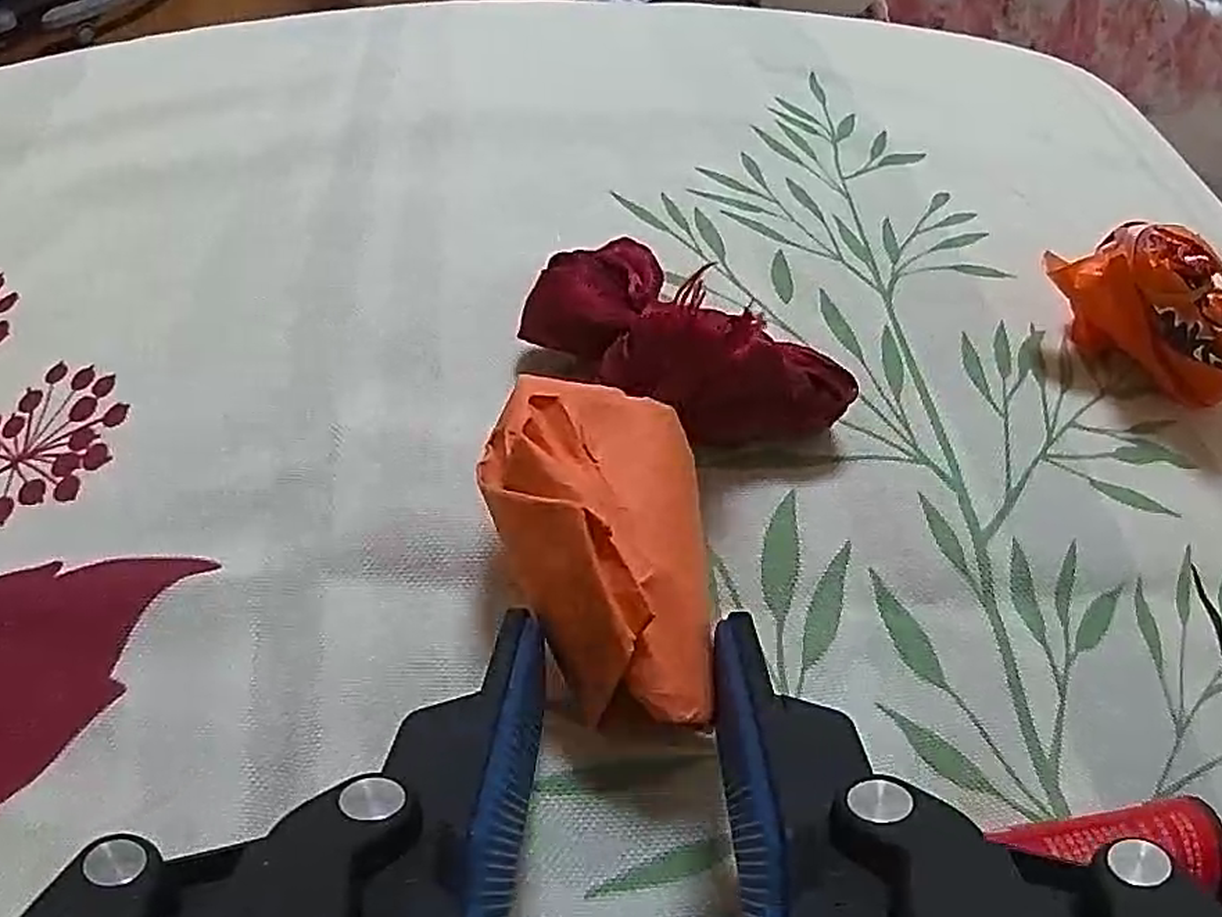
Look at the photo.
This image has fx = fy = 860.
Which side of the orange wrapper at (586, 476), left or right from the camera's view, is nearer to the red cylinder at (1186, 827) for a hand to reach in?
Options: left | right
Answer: right
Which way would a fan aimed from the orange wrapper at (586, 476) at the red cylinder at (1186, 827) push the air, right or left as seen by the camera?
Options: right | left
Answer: right
